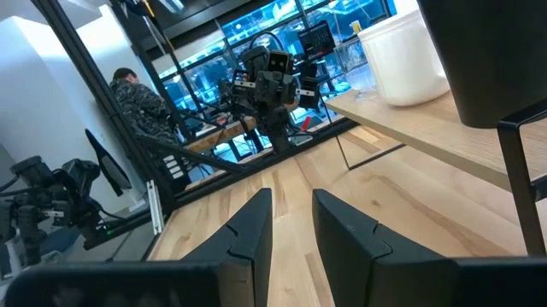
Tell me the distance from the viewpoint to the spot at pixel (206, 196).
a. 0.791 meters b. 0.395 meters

a

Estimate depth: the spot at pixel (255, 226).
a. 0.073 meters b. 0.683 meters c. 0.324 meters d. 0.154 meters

a

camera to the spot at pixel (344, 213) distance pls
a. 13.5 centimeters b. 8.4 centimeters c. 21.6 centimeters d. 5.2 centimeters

b

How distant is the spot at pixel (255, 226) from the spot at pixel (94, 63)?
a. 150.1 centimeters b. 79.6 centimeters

b

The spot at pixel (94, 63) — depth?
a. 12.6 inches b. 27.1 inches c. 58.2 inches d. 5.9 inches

b

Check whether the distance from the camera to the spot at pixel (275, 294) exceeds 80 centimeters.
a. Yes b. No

b

